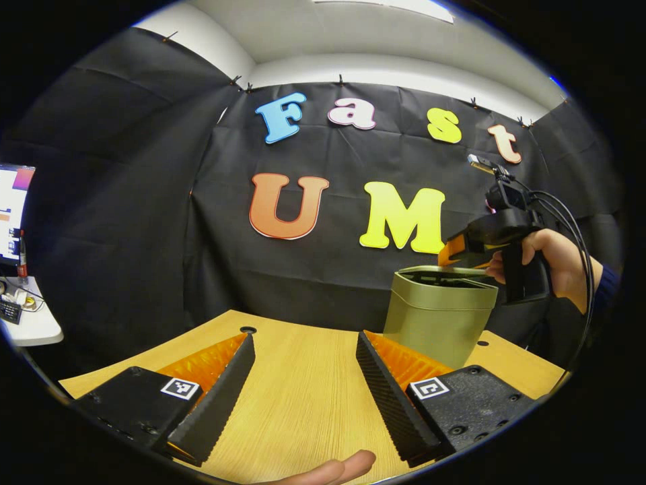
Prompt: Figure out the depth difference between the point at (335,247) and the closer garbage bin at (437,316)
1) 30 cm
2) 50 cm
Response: 2) 50 cm

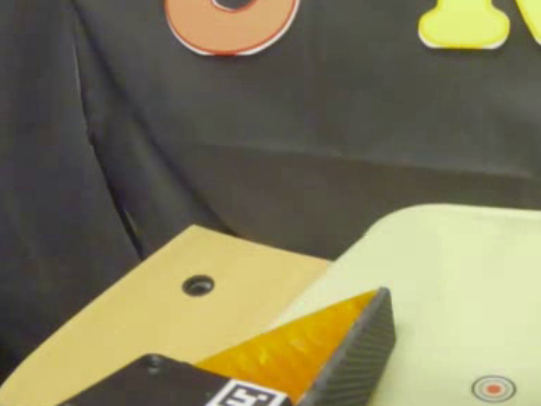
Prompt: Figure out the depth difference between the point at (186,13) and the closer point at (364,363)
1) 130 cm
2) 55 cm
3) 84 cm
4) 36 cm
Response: 2) 55 cm

